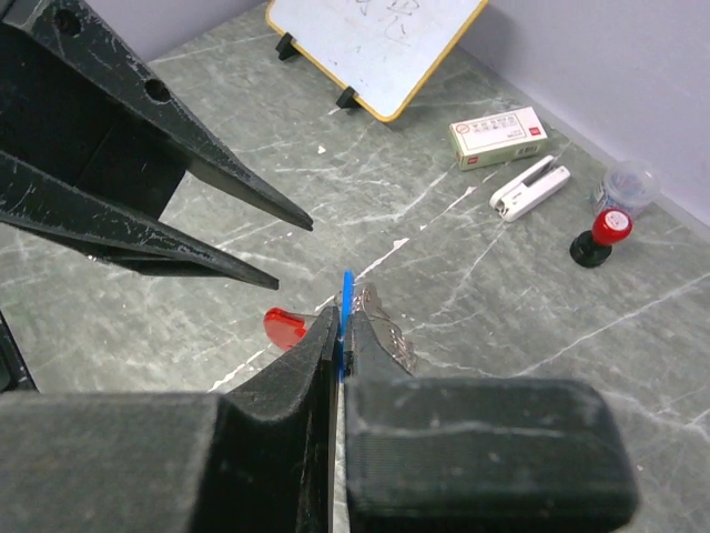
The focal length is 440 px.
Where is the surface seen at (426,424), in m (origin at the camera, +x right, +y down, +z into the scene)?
(0.005, 0.012, 0.032)

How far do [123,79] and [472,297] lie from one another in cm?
41.6

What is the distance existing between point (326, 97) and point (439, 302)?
1.152 feet

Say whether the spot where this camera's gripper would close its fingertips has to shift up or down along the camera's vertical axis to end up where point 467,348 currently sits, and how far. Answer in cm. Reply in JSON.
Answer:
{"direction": "down", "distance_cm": 7.5}

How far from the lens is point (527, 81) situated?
0.633 metres

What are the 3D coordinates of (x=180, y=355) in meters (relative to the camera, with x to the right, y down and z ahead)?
(-0.202, 0.102, 0.480)

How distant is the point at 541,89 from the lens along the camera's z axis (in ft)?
2.039

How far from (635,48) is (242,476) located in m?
0.610

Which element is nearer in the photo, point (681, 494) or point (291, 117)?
point (681, 494)

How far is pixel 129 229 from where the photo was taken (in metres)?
0.165

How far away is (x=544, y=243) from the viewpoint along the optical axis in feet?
1.727

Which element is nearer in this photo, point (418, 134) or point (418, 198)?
point (418, 198)

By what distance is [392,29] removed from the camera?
22.85 inches

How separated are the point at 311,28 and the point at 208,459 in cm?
71.1

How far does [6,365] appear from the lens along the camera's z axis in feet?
1.561

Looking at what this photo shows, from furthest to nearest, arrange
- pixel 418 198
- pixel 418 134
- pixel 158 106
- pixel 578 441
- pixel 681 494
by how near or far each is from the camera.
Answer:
pixel 418 134, pixel 418 198, pixel 681 494, pixel 158 106, pixel 578 441

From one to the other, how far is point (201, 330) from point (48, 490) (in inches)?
19.43

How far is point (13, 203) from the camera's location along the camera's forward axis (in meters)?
0.143

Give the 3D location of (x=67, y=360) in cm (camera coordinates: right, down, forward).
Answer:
(-33.1, 10.8, 48.2)

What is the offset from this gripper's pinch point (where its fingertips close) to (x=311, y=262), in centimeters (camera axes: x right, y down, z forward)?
(-5.9, -1.8, 37.5)

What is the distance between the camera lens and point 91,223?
0.159 meters

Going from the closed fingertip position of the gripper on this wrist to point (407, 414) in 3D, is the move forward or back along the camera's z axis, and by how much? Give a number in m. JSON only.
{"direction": "back", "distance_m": 0.117}

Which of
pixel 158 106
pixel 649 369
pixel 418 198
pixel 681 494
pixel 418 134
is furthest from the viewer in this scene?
pixel 418 134

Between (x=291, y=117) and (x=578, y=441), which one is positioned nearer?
(x=578, y=441)

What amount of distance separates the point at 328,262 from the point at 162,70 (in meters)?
0.435

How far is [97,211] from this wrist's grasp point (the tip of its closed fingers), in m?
0.102

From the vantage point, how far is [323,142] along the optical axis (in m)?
0.604
